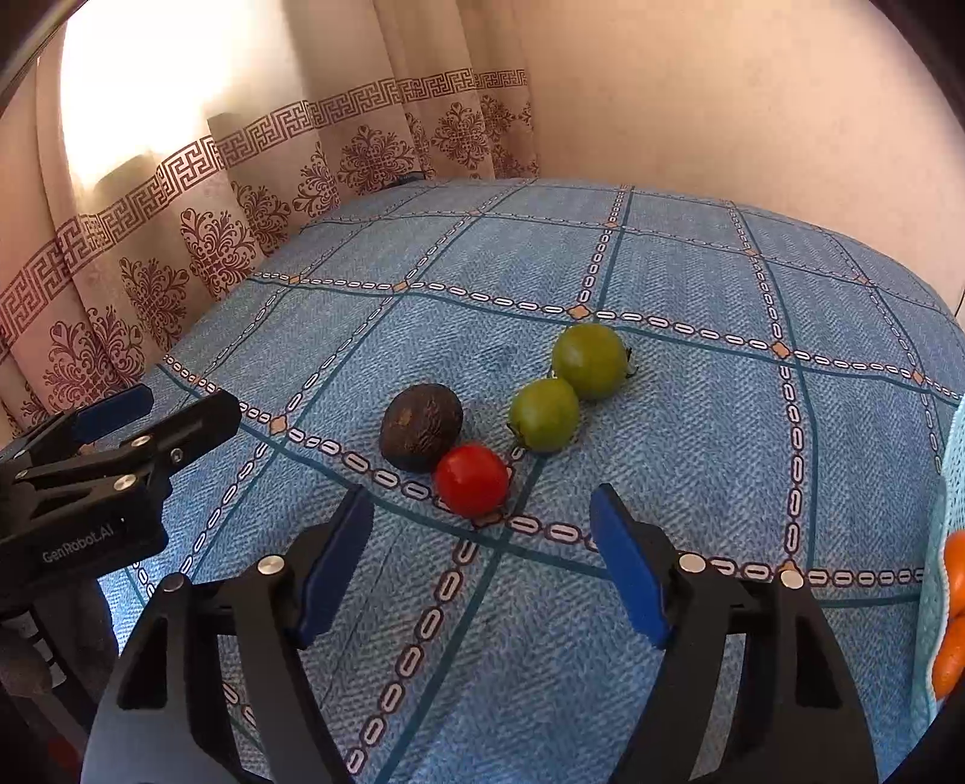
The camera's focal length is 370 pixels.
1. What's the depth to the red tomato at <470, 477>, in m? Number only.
0.128
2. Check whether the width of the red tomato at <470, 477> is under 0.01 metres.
No.
